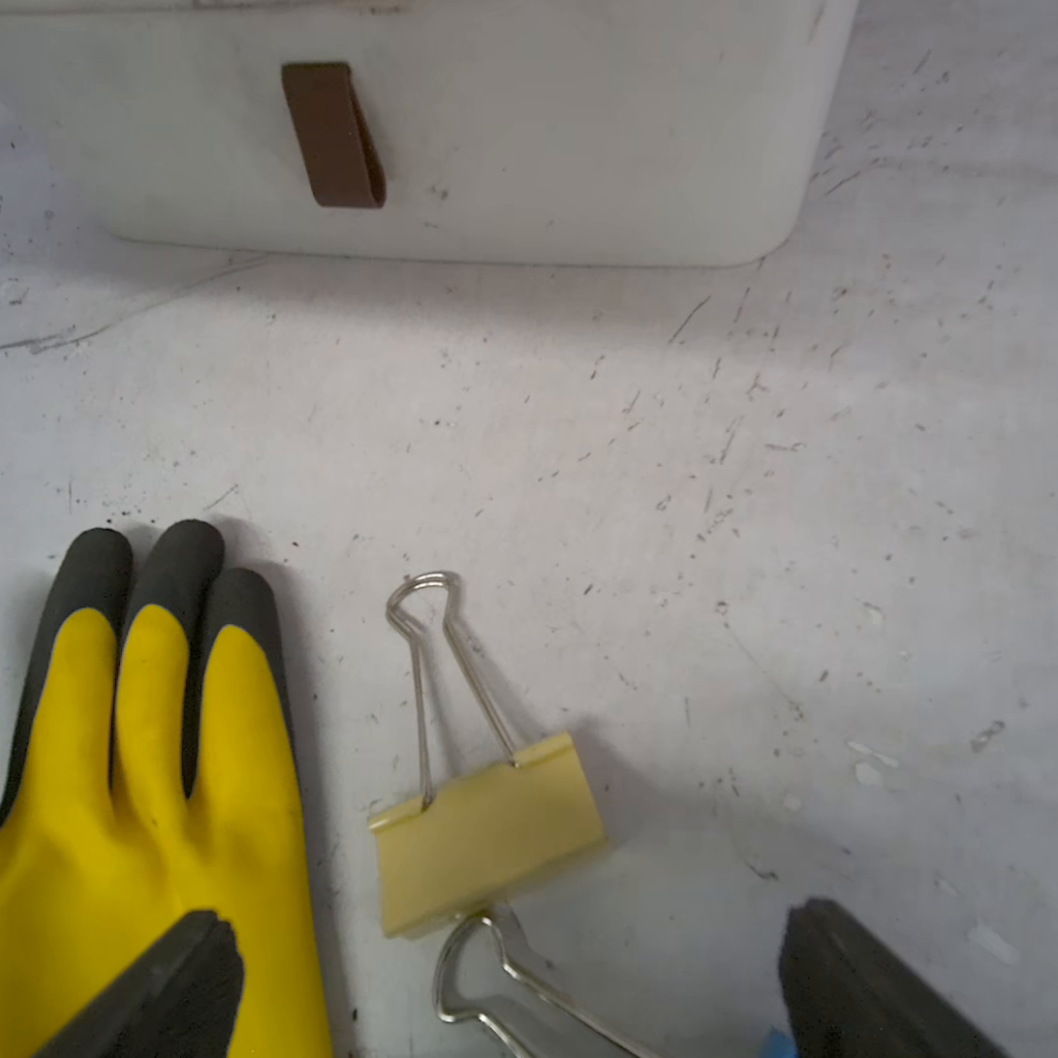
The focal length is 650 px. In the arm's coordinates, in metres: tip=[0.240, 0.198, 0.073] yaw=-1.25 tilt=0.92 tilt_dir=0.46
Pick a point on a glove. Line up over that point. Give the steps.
Glove: at (88, 806)
Where the gripper would land: (550, 924)
Gap right in the image ≈ -0.104 m
Gap up in the image ≈ 0.021 m
Image right, in the arm's axes = (cos(yaw), sin(yaw)) = (cos(-1.25), sin(-1.25)) = (0.315, -0.949)
Image up, in the arm's axes = (-sin(yaw), cos(yaw)) = (0.949, 0.315)
Move = gap right × image right + gap up × image up = -0.104 × (0.315, -0.949) + 0.021 × (0.949, 0.315) = (-0.013, 0.105) m
Target = tip + move = (0.240, 0.198) + (-0.013, 0.105) = (0.227, 0.303) m
Length of the move = √((-0.013)² + 0.105²) = 0.106 m
Already lined up (within 0.02 m)? 0.106 ≥ 0.02, so no
